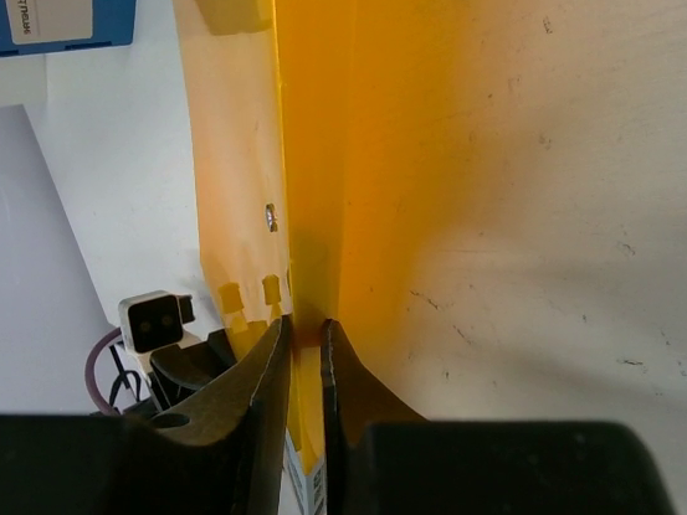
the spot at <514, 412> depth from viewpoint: 19 cm
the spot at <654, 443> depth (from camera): 15 cm
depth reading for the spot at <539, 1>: 14 cm
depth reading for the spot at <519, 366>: 18 cm
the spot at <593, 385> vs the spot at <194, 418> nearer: the spot at <194, 418>
